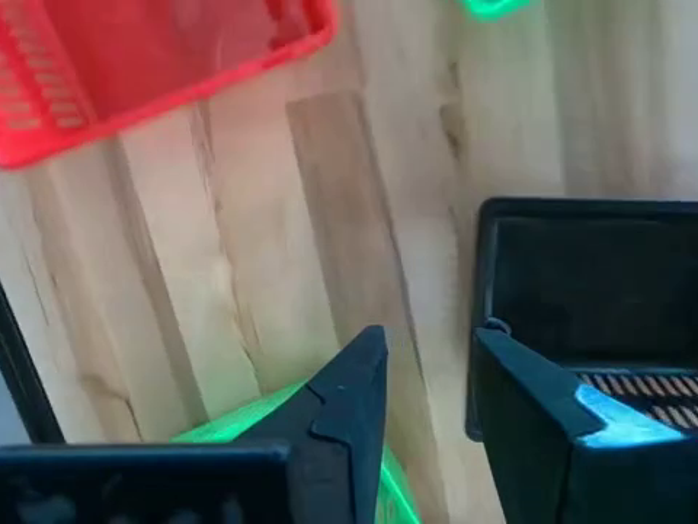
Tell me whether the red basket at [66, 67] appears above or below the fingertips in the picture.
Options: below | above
above

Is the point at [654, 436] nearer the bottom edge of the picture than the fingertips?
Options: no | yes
yes

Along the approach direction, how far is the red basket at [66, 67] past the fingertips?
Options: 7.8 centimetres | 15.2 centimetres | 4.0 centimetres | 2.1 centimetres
15.2 centimetres

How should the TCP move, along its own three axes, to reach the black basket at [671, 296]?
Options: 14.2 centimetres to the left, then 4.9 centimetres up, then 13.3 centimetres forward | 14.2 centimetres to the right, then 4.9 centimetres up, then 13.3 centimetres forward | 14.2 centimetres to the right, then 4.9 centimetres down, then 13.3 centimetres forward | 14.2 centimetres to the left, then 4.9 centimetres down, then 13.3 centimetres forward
14.2 centimetres to the right, then 4.9 centimetres down, then 13.3 centimetres forward

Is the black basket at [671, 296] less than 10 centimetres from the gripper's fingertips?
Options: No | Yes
No

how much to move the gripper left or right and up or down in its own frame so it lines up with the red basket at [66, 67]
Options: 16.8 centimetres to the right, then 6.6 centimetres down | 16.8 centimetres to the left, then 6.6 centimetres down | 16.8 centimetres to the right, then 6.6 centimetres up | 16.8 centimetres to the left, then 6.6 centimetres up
16.8 centimetres to the left, then 6.6 centimetres up

